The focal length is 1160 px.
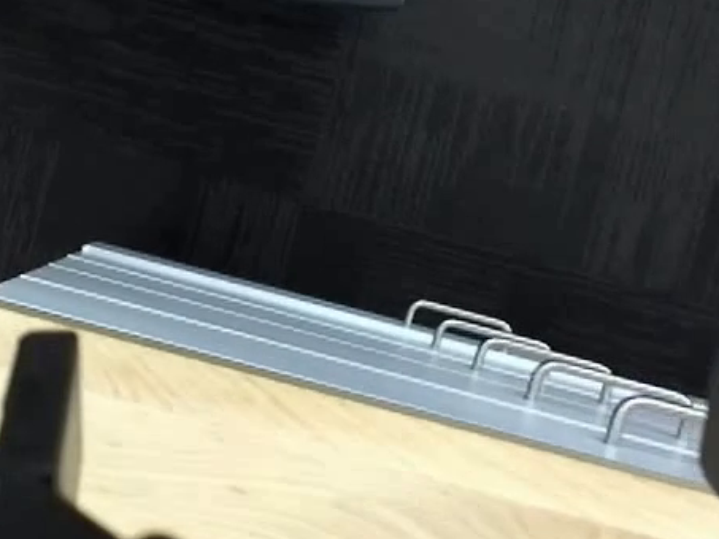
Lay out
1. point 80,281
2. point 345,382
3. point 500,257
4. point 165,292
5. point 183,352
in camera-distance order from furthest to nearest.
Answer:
point 500,257, point 165,292, point 80,281, point 345,382, point 183,352

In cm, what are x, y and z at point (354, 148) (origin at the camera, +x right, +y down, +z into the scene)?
(-0.8, -14.4, 139.6)

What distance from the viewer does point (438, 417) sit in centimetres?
51.8

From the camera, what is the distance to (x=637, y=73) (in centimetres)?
143.9

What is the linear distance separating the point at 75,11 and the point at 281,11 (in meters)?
0.24

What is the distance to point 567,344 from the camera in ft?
4.72

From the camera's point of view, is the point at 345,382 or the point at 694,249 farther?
the point at 694,249

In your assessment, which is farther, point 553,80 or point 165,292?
point 553,80

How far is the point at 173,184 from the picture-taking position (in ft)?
4.49

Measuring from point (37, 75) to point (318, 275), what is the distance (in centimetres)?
41.0

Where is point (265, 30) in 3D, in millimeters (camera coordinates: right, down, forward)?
(-112, -283, 1375)

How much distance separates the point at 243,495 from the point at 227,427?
30mm

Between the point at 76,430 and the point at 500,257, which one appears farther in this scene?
the point at 500,257

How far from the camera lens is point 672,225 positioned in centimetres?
145.1

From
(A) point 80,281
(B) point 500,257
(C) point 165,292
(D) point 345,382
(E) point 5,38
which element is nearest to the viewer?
(D) point 345,382

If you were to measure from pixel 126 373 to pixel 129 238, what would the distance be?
0.90 m

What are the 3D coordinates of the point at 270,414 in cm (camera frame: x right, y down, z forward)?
(-3.8, 6.2, 49.5)

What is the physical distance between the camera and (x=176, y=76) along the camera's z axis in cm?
136.2

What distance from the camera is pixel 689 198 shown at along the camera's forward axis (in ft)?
4.76

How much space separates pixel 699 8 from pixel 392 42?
0.36 m

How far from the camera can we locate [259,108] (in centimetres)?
137.8

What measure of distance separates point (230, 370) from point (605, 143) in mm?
1023

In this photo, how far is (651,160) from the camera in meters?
1.45
